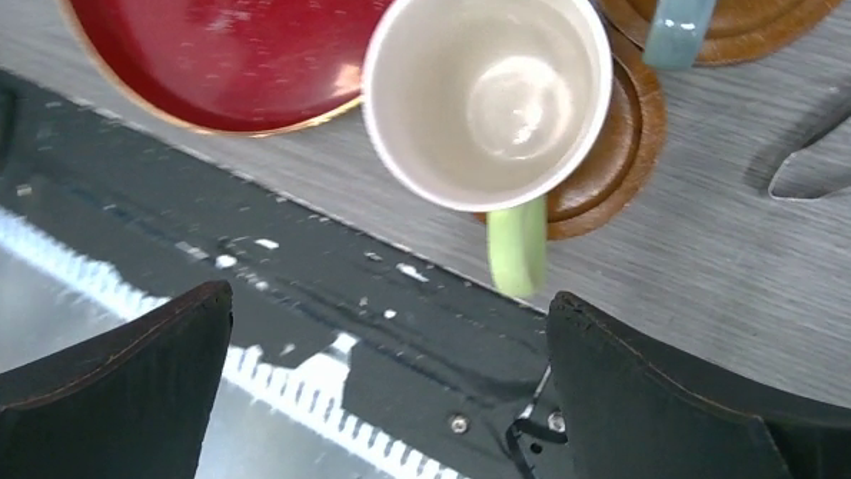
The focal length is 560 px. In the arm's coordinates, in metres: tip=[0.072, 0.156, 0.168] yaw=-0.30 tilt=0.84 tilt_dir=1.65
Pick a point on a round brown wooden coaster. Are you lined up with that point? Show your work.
Round brown wooden coaster: pixel (767, 10)
Spot straight below the gripper: (503, 240)
Offset right in the image ≈ 0.110 m
Offset up in the image ≈ 0.104 m
Image right, in the arm's axes = (cos(yaw), sin(yaw)) = (cos(-0.30), sin(-0.30)) = (0.955, -0.296)
Image up, in the arm's axes = (-sin(yaw), cos(yaw)) = (0.296, 0.955)
Move = offset right · image right + offset up · image up = 0.110 · (0.955, -0.296) + 0.104 · (0.296, 0.955) = (0.136, 0.067) m
New position = tip + move = (0.072, 0.156) + (0.136, 0.067) = (0.208, 0.223) m
Distance to move = √(0.136² + 0.067²) = 0.152 m
Lined up (within 0.02 m)? 0.152 ≥ 0.02, so no
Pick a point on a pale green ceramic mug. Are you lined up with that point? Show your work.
Pale green ceramic mug: pixel (487, 77)
Spot straight below the gripper: (503, 240)
Offset right in the image ≈ -0.007 m
Offset up in the image ≈ 0.080 m
Image right, in the arm's axes = (cos(yaw), sin(yaw)) = (cos(-0.30), sin(-0.30)) = (0.955, -0.296)
Image up, in the arm's axes = (-sin(yaw), cos(yaw)) = (0.296, 0.955)
Move = offset right · image right + offset up · image up = -0.007 · (0.955, -0.296) + 0.080 · (0.296, 0.955) = (0.017, 0.078) m
New position = tip + move = (0.072, 0.156) + (0.017, 0.078) = (0.089, 0.234) m
Distance to move = √(0.017² + 0.078²) = 0.080 m
Lined up (within 0.02 m)? 0.080 ≥ 0.02, so no
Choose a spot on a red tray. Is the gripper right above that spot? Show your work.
Red tray: pixel (229, 7)
Spot straight below the gripper: (503, 240)
Offset right in the image ≈ -0.164 m
Offset up in the image ≈ 0.131 m
Image right, in the arm's axes = (cos(yaw), sin(yaw)) = (cos(-0.30), sin(-0.30)) = (0.955, -0.296)
Image up, in the arm's axes = (-sin(yaw), cos(yaw)) = (0.296, 0.955)
Move = offset right · image right + offset up · image up = -0.164 · (0.955, -0.296) + 0.131 · (0.296, 0.955) = (-0.118, 0.174) m
New position = tip + move = (0.072, 0.156) + (-0.118, 0.174) = (-0.046, 0.330) m
Distance to move = √((-0.118)² + 0.174²) = 0.210 m
Lined up (within 0.02 m)? 0.210 ≥ 0.02, so no
